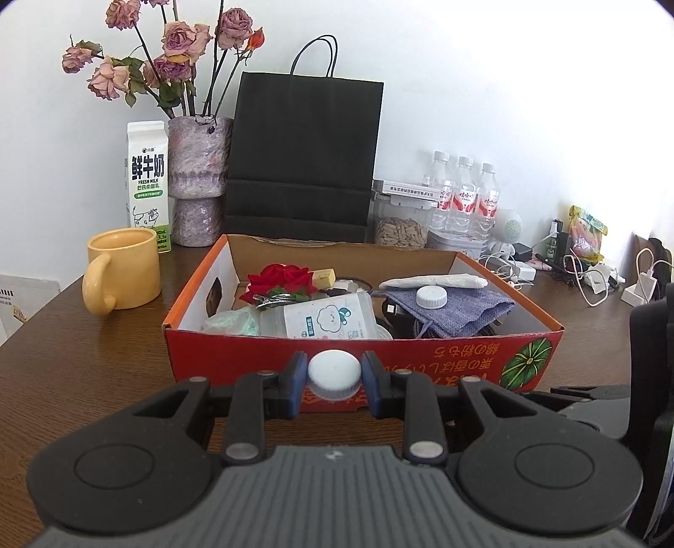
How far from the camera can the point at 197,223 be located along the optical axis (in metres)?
0.53

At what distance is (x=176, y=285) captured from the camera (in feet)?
1.28

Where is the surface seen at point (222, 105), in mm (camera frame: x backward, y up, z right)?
(-525, 349, -223)

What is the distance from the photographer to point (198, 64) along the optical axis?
0.48m

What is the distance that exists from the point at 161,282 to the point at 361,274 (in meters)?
0.28

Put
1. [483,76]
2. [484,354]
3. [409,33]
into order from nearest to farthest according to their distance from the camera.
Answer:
[484,354]
[409,33]
[483,76]

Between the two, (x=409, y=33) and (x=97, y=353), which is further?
(x=409, y=33)

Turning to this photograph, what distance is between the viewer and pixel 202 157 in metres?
0.47

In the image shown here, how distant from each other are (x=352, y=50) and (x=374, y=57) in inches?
1.90

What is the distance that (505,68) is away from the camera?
0.56 m

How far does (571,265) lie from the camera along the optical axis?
688mm

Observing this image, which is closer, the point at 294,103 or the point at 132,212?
the point at 132,212

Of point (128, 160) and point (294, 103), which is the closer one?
point (128, 160)

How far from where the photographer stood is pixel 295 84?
465 millimetres

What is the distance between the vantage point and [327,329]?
0.22 metres

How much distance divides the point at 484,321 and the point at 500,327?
0.08 meters

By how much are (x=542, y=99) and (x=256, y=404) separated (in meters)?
0.92

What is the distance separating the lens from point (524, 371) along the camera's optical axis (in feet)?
0.78

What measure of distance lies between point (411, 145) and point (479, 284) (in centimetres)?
45.1

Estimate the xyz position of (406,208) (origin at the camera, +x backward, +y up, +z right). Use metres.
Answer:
(-0.543, 0.132, 0.128)

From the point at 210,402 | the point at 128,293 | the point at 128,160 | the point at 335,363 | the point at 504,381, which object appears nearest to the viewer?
the point at 210,402

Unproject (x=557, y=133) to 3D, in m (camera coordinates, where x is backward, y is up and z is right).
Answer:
(-0.624, 0.402, 0.602)
